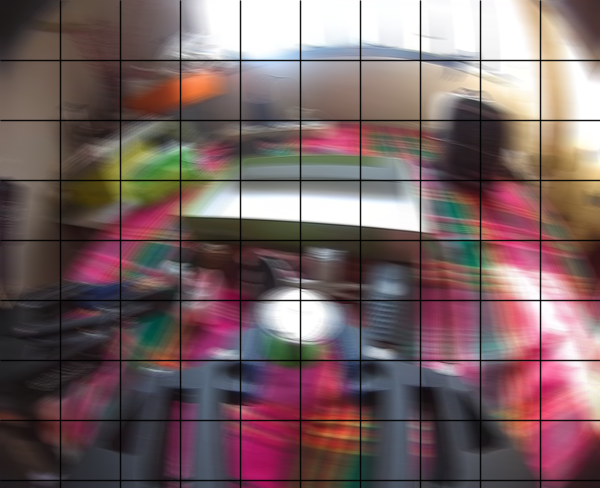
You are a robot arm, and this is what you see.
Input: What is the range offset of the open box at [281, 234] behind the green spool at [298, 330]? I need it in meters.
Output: Approximately 0.098 metres.
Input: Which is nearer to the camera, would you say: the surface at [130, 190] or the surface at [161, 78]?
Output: The surface at [130, 190].
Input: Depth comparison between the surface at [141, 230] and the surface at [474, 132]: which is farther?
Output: The surface at [141, 230].
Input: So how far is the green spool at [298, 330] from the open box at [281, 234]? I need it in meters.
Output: Approximately 0.110 metres.
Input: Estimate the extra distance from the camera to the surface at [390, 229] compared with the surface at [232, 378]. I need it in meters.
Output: Approximately 0.094 metres.
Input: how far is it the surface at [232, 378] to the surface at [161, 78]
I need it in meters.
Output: Approximately 0.649 metres.
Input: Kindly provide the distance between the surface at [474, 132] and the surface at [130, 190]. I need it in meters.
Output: Approximately 0.525 metres.
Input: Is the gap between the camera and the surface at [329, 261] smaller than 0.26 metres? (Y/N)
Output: Y.
